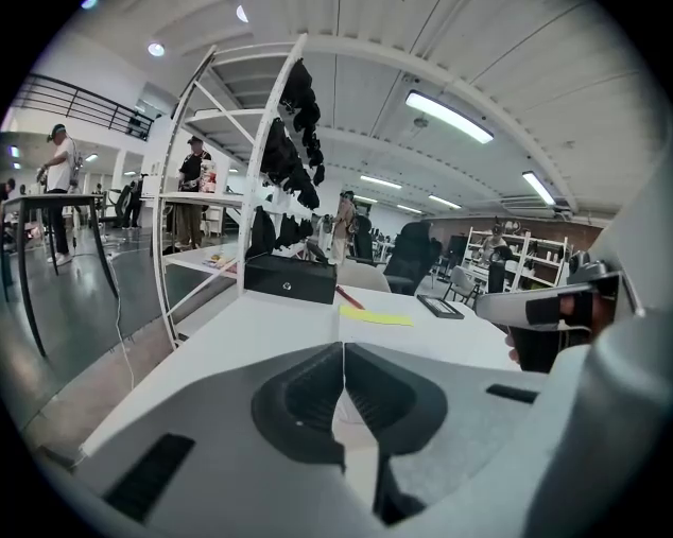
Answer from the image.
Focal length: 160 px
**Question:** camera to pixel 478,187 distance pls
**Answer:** 2789 millimetres

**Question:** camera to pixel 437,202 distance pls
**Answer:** 4379 millimetres

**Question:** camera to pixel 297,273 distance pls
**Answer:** 384 millimetres

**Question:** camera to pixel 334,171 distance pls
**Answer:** 4511 millimetres

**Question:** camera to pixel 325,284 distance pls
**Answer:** 391 millimetres

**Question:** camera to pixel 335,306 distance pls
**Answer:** 402 millimetres

